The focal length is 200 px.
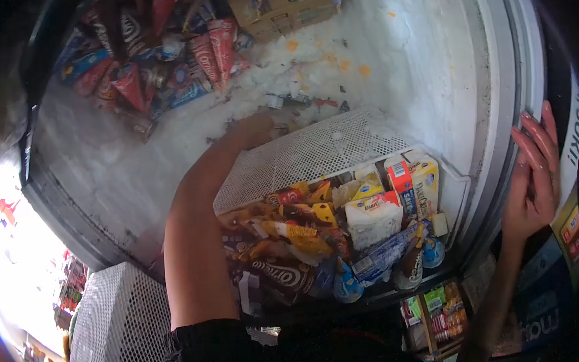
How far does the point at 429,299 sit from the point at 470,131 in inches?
37.64

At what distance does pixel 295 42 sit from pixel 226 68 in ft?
0.549

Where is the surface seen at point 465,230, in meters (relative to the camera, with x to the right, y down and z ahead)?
(0.290, 0.079, 0.234)

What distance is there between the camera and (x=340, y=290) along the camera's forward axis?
11.28 inches

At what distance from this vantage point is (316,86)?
1.669ft

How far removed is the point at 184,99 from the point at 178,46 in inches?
6.07

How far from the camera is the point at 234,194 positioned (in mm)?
369

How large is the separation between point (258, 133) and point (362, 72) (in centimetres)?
28.7

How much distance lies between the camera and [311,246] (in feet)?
0.808

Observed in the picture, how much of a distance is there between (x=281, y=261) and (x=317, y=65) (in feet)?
1.486

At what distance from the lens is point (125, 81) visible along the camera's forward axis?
22.6cm

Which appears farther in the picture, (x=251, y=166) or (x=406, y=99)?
(x=251, y=166)

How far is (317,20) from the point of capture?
1.090 feet

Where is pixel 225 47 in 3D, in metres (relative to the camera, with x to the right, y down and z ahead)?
(-0.119, -0.253, 0.311)

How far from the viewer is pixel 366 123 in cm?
35.9

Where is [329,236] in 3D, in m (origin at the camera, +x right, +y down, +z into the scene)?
(0.057, 0.078, 0.277)

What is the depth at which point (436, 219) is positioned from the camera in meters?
0.249

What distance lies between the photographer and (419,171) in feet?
0.713

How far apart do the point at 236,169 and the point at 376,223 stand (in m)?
0.316

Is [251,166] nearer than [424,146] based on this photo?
No
